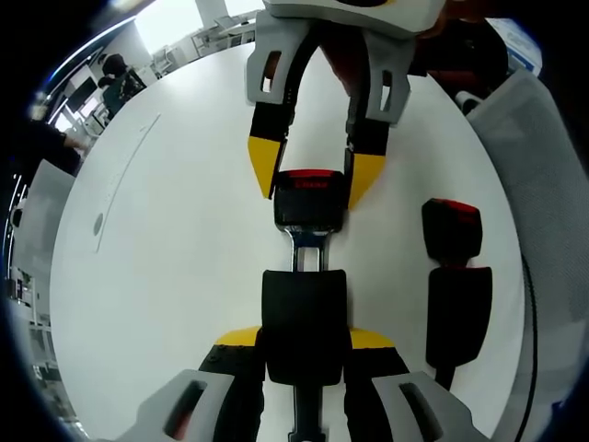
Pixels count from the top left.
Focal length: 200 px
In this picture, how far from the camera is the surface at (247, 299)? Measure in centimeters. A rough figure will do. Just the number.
14

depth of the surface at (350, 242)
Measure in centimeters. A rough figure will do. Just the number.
15

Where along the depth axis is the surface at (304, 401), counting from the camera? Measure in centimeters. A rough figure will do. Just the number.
9

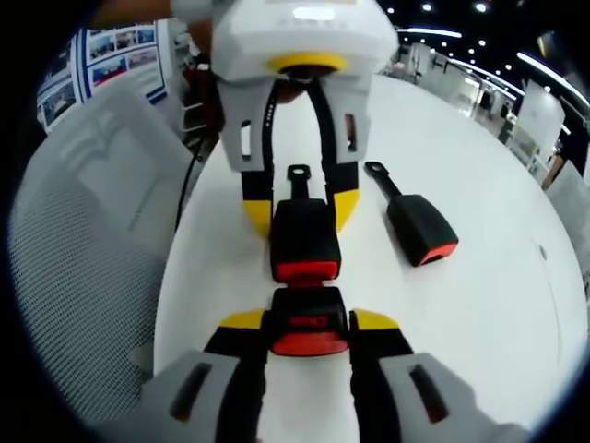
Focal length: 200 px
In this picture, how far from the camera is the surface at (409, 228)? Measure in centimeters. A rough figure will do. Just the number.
15

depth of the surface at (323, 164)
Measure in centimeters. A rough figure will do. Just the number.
14

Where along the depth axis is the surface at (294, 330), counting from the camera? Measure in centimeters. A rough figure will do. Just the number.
10

